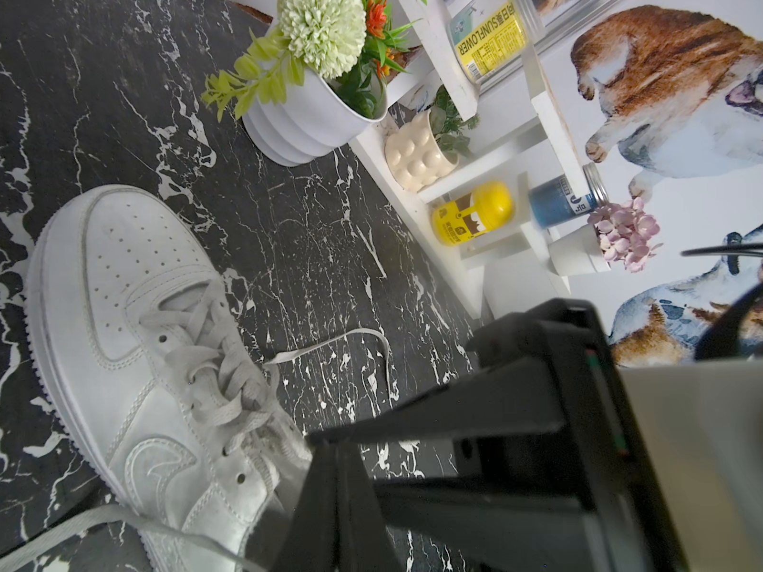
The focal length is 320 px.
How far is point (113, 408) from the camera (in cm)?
16.3
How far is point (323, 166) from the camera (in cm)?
42.1
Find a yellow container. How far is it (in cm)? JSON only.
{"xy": [480, 211], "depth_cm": 50.6}
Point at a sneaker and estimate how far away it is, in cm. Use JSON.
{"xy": [175, 420], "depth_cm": 15.9}
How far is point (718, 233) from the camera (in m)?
0.502
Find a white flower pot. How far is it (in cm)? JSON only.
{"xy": [299, 129], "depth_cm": 30.2}
